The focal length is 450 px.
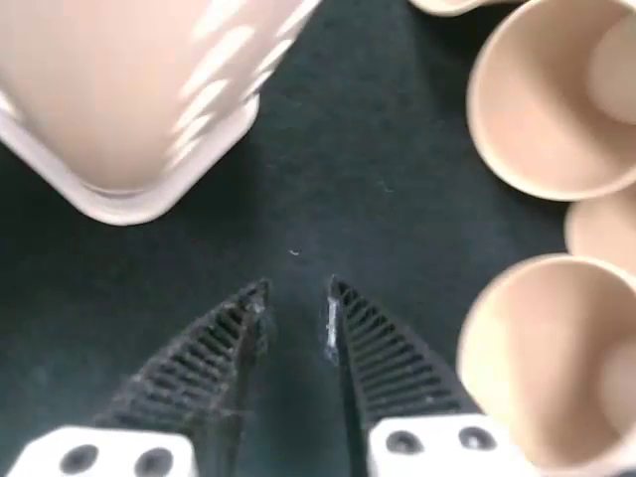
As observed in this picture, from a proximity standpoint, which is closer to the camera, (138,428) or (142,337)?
(138,428)

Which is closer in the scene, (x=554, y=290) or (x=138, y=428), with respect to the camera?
(x=138, y=428)

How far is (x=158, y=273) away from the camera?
0.165 meters

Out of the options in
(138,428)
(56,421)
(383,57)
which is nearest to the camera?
(138,428)

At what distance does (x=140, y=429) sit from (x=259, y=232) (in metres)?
0.099

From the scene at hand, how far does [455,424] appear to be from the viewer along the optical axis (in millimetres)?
80

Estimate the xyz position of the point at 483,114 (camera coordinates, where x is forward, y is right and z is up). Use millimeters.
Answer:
(203, 70, 56)

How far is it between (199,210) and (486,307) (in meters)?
0.130

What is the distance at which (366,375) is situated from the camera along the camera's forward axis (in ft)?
0.318

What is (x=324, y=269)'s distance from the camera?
17.6 cm

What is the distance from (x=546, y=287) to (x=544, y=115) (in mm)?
81

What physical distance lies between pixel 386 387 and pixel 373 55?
14.9 cm

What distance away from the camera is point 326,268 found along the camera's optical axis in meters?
0.176

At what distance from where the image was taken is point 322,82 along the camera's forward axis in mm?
184

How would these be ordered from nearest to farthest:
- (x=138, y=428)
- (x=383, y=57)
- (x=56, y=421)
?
(x=138, y=428), (x=56, y=421), (x=383, y=57)

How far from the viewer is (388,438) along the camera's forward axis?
78mm

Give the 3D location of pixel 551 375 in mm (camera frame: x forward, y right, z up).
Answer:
(209, 104, -63)

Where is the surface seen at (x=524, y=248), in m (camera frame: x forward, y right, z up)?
(0.212, 0.093, -0.005)

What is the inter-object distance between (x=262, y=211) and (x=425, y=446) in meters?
0.115

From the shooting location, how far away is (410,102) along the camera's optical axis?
0.646 ft

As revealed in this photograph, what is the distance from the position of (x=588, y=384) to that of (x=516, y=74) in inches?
5.80

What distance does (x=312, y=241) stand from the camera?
175 mm

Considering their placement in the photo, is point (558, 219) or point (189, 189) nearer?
point (189, 189)
